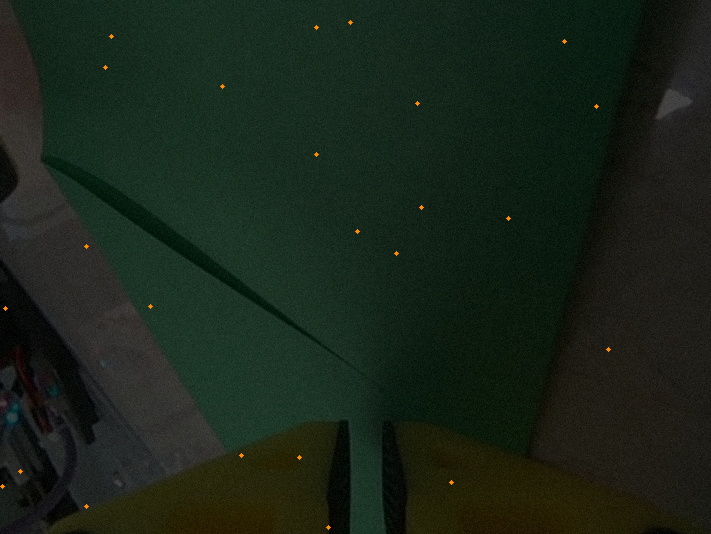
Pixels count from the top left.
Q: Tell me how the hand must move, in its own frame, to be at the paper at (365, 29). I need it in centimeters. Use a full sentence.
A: Expressed in the hand's own frame, the displacement to the paper at (365, 29) is 0.1 cm left, 5.8 cm up and 0.6 cm back.
